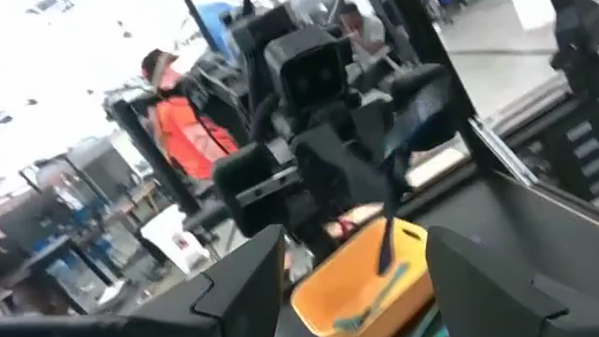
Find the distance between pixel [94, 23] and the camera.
approx. 3.50 meters

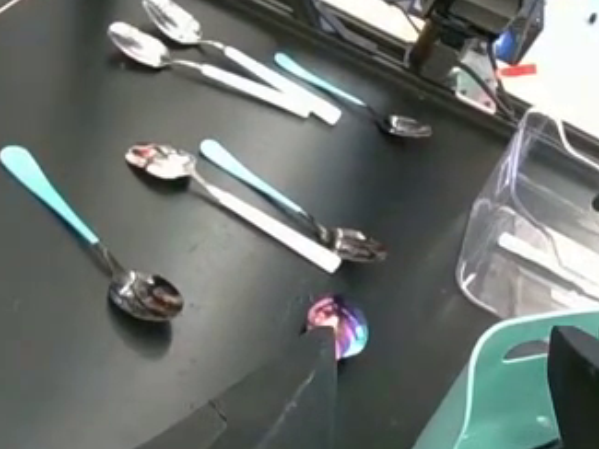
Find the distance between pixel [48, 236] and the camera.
approx. 0.41 meters

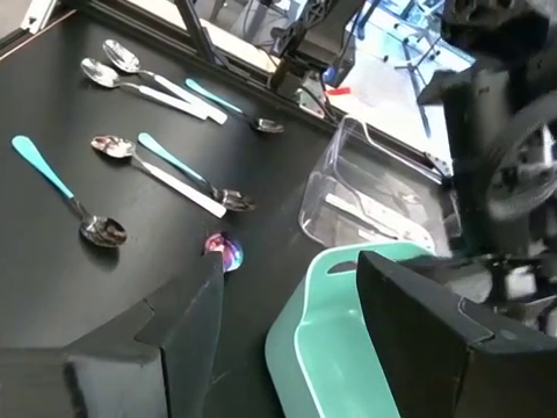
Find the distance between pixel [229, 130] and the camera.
approx. 0.56 meters

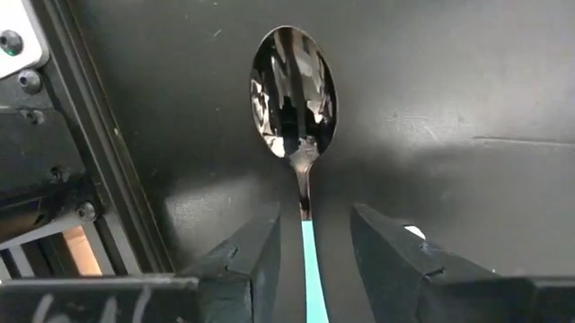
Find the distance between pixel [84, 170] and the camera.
approx. 0.12 meters

